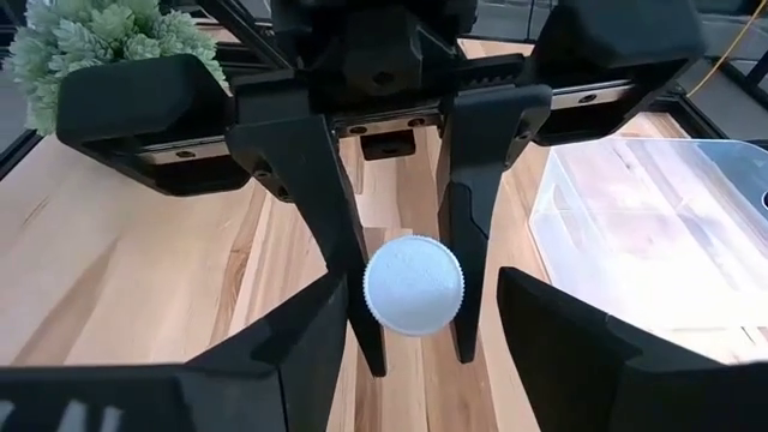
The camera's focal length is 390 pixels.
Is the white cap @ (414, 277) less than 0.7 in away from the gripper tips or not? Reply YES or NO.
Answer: YES
